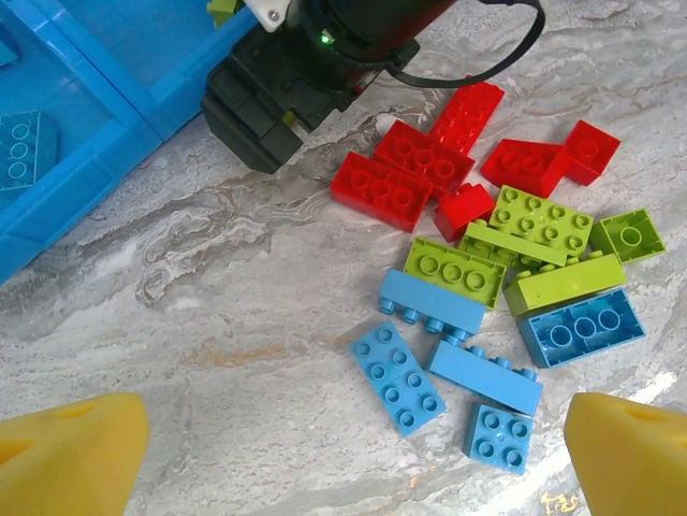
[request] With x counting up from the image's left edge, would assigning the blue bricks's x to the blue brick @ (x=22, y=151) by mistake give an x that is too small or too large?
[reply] Too large
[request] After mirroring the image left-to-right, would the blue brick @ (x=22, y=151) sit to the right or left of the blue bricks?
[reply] Right
